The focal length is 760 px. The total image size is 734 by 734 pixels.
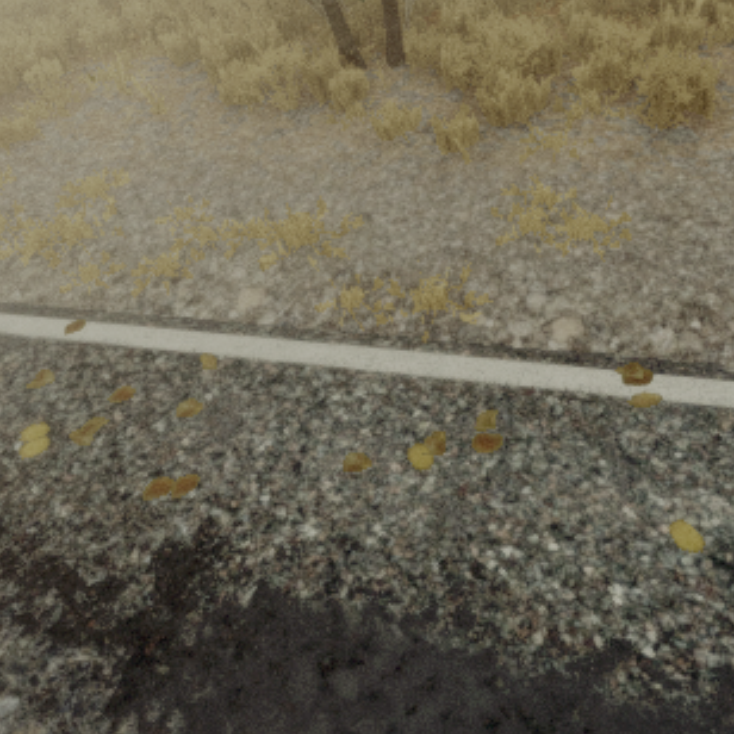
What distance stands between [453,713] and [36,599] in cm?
195

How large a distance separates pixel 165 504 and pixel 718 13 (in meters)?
5.65

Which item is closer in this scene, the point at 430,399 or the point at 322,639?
the point at 322,639

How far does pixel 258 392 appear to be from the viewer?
4304 millimetres

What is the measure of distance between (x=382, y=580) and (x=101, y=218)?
3.78 metres

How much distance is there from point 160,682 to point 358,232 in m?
2.87

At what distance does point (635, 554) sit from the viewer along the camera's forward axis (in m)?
3.32

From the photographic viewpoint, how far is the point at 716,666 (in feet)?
9.90

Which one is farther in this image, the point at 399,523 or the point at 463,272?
the point at 463,272

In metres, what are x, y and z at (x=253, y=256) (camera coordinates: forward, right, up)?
(5.24, -0.77, 0.79)

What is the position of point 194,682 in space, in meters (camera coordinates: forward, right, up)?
(3.42, -0.68, -1.21)

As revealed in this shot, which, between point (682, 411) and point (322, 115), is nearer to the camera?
point (682, 411)

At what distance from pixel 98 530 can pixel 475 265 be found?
8.30 ft

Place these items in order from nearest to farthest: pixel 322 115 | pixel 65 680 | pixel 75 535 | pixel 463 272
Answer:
pixel 65 680 < pixel 75 535 < pixel 463 272 < pixel 322 115

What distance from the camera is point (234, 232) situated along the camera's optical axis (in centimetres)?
535

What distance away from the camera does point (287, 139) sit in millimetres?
6005

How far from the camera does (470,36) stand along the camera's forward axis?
5.90 metres

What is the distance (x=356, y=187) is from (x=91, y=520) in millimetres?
2796

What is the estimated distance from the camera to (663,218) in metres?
4.65

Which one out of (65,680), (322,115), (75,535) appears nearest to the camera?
(65,680)

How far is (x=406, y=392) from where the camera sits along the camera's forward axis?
410 centimetres

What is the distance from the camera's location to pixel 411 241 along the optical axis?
4999 millimetres

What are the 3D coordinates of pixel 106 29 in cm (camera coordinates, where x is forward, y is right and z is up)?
(767, -276, 358)
